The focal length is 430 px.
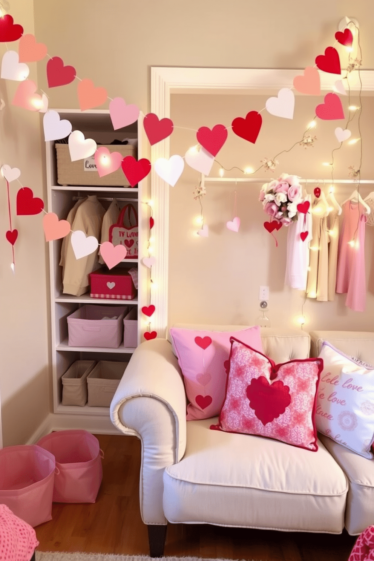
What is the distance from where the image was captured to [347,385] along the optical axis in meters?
1.89

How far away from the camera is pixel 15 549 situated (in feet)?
4.31

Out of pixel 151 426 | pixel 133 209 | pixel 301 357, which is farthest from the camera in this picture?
pixel 133 209

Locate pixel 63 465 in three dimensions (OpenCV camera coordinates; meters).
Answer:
(-0.57, 0.86, 1.98)

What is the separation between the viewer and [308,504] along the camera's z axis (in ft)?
5.41

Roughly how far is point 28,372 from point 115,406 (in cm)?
83

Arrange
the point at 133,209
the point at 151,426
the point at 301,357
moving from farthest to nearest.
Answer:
the point at 133,209, the point at 301,357, the point at 151,426

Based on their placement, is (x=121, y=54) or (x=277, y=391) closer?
(x=277, y=391)

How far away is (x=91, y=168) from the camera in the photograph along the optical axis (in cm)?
234

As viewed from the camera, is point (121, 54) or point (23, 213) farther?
point (121, 54)

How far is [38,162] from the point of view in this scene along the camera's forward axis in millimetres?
2416

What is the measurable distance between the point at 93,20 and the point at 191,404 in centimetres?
212

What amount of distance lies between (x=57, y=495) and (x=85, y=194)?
5.78 ft

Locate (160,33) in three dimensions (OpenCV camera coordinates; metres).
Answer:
(-0.14, -1.36, 2.34)

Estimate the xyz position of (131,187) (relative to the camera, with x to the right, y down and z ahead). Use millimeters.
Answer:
(-311, -524, 2404)

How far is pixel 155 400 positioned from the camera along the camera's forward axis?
1.74m

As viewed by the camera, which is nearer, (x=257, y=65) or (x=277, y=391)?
(x=277, y=391)

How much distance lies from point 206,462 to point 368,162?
223 centimetres

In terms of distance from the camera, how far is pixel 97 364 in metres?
2.85

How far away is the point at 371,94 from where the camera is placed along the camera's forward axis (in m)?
2.43

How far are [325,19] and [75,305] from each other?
7.38ft

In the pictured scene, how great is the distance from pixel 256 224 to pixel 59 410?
176 cm

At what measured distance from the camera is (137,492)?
7.03 feet
